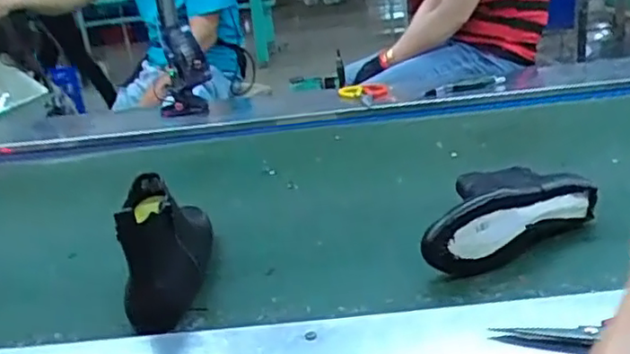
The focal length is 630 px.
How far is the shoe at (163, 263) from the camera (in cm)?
76.4
